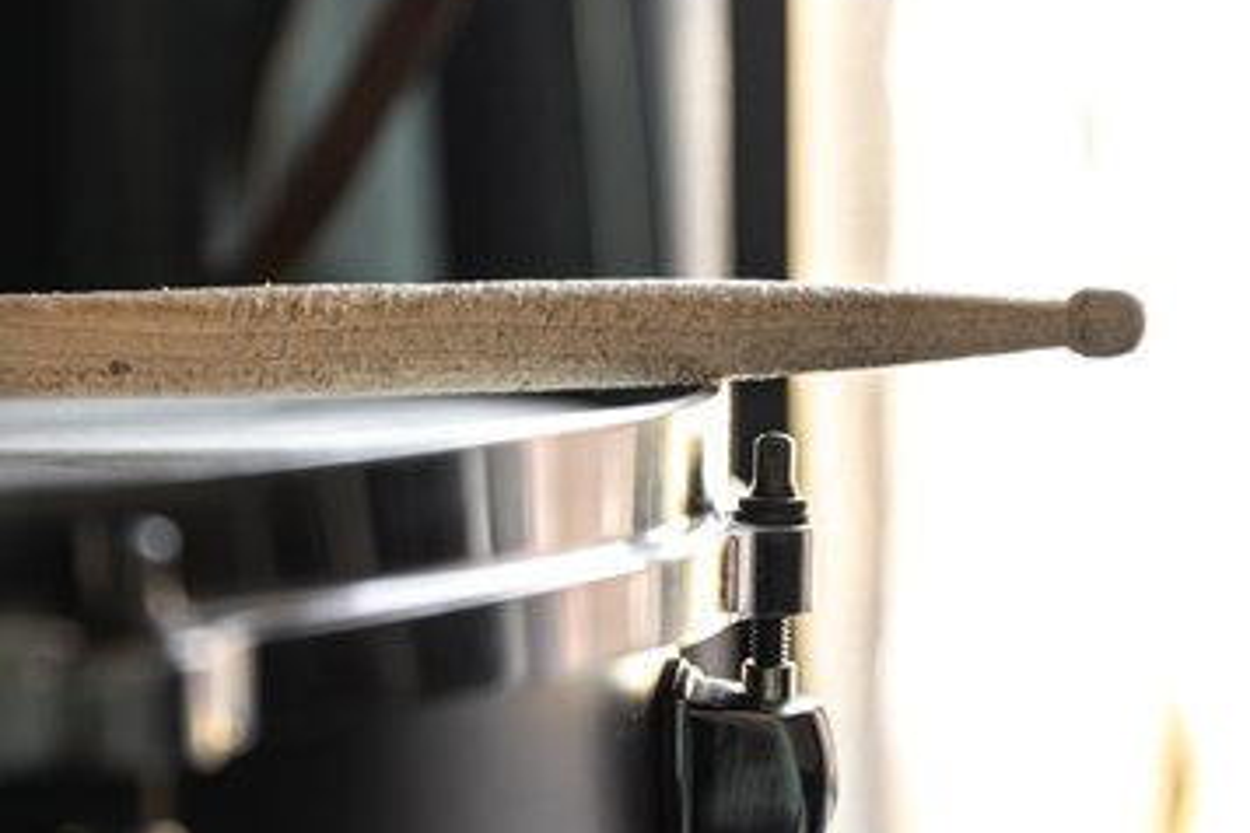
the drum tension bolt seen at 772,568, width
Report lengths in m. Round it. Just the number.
0.01
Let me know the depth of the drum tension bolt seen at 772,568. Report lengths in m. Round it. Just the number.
0.53
